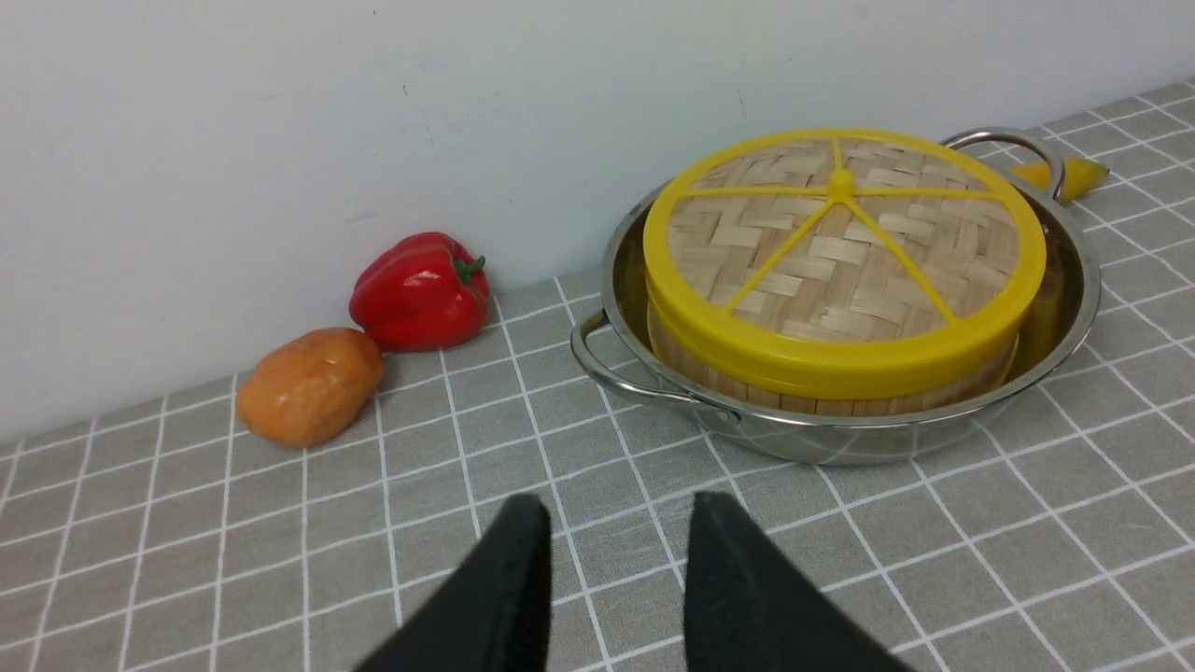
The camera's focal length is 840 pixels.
Which direction must the pot seen at <798, 437> be moved, horizontally, to be centred in the photograph?
Left.
In the image, is the lid up or down from the pot seen at <798, 437>?
Up.
In terms of width, is the lid larger than 10 centimetres? True or false?
True.
